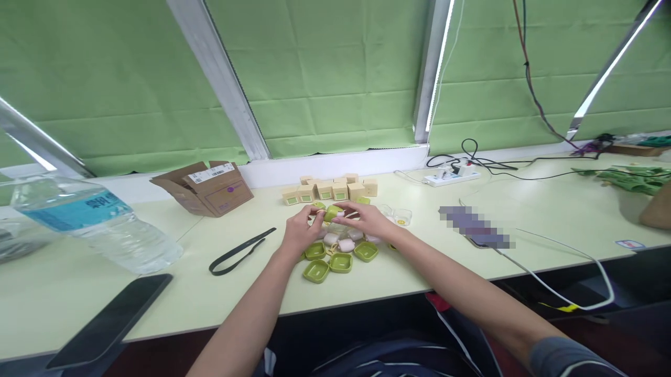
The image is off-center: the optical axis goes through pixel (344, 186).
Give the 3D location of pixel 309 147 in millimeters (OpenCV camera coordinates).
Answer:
(-170, -251, 818)

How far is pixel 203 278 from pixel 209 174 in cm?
37.8

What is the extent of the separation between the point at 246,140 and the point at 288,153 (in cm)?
18.4

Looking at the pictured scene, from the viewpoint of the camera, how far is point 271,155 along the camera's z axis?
80.0 cm

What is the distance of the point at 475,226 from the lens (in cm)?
41.4

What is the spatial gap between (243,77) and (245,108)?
133 millimetres

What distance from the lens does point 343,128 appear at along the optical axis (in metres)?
0.783

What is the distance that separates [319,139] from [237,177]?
0.417 meters

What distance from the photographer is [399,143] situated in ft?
2.734

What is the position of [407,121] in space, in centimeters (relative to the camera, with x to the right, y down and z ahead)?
(30.3, -41.9, 80.7)

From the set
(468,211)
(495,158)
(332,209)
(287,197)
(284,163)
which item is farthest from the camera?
(495,158)

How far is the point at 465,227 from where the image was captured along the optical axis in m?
0.431

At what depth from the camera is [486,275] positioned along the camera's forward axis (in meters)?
0.316

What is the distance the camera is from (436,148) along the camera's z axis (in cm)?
77.7

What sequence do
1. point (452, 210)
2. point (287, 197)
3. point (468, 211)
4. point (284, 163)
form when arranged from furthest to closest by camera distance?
point (284, 163) > point (287, 197) > point (452, 210) > point (468, 211)

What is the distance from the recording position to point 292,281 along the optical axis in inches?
12.93

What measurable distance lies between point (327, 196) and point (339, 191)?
6.3 centimetres

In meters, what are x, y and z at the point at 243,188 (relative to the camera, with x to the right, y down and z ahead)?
(-0.386, 0.010, 0.637)

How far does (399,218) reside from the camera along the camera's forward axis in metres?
0.458

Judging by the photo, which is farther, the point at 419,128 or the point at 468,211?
the point at 419,128

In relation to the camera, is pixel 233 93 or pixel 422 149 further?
pixel 422 149

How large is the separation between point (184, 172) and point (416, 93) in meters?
0.981
